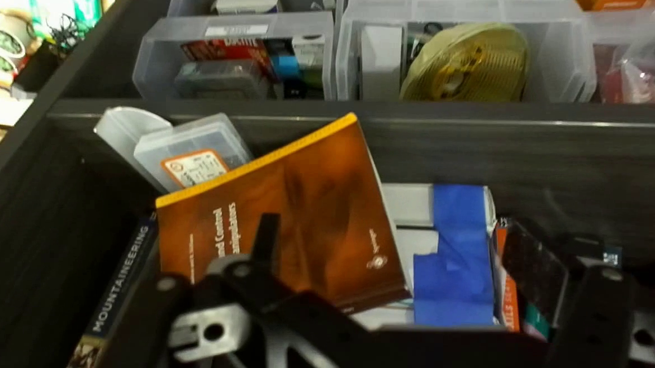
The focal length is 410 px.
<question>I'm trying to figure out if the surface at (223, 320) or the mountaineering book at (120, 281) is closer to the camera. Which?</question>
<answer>It's the surface at (223, 320).</answer>
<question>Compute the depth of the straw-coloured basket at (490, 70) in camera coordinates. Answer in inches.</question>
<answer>Roughly 22.0 inches from the viewpoint.</answer>
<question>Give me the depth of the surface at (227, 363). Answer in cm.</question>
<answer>57.4 centimetres.</answer>
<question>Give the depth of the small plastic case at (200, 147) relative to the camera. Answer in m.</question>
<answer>Somewhere near 0.385 metres.</answer>
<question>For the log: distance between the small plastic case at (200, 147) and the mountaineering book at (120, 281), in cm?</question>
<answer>Around 22.6 centimetres, point to point.</answer>
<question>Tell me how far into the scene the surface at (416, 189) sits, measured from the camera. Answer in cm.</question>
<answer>The depth is 42.5 centimetres.</answer>
